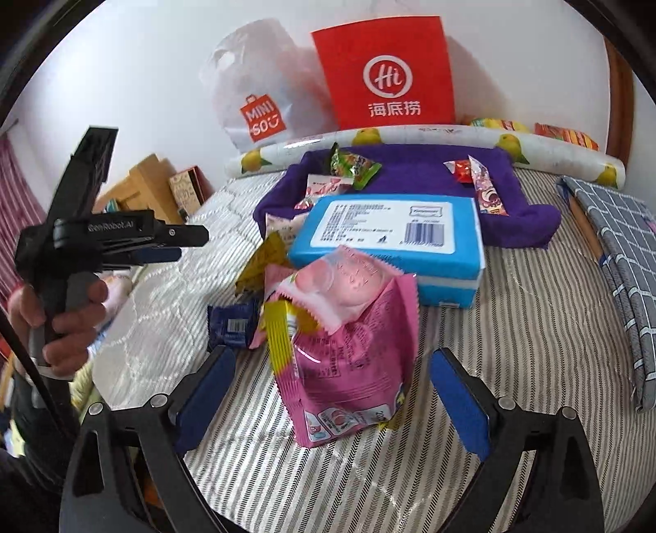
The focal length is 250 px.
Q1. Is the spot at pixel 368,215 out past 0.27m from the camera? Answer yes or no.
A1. No

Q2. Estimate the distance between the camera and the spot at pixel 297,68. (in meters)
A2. 0.358m

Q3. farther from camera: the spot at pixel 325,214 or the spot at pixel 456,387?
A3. The spot at pixel 325,214

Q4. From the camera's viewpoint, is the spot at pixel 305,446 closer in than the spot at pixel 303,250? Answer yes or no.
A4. Yes

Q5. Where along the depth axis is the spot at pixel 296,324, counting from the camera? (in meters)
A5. 0.146m

